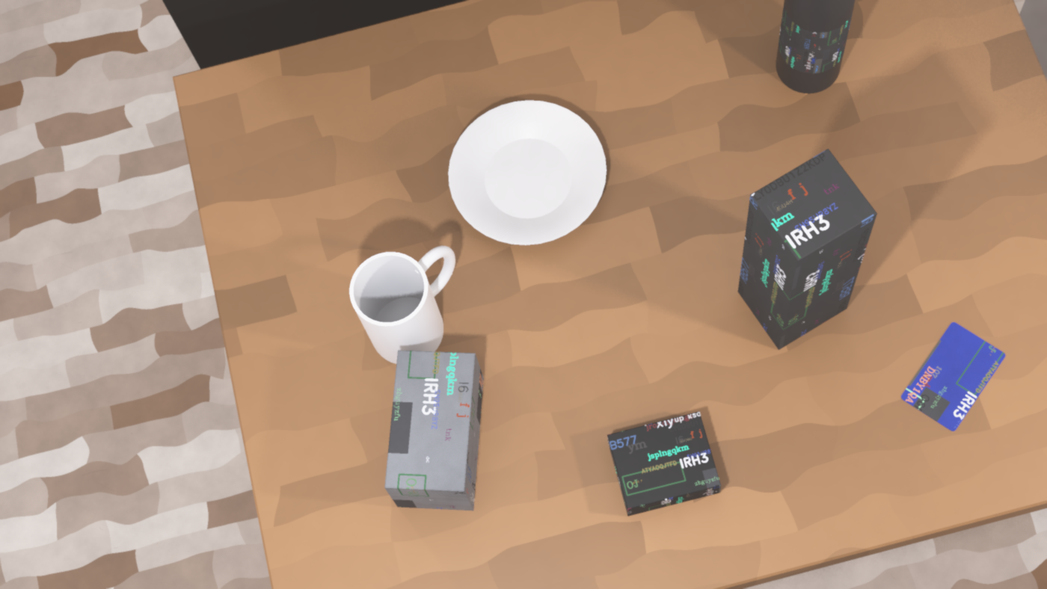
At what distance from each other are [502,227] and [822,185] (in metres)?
0.340

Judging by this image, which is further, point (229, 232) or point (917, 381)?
point (229, 232)

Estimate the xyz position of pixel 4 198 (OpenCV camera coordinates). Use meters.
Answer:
(-0.747, -0.138, 2.348)

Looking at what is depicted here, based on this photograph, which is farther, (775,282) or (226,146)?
(226,146)

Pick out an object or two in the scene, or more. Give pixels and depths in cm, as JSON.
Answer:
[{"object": "box", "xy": [434, 430], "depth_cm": 135.8}]

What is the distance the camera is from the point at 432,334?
1427mm

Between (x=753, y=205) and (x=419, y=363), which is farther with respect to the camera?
(x=419, y=363)

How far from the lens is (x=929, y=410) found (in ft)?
4.609

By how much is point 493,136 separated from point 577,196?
0.329 ft

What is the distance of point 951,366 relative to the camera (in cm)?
141.7

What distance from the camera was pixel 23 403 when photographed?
223.7cm

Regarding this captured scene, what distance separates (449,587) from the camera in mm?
1385

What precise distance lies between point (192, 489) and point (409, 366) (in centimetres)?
89.1

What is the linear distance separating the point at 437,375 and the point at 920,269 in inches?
17.38

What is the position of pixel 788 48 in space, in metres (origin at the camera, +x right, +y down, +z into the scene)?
(0.238, -0.220, 1.462)

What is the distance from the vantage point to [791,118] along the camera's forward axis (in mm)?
1511

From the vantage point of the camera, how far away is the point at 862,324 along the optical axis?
1.437 meters

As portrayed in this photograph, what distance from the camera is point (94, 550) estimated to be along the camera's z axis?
215.7 cm
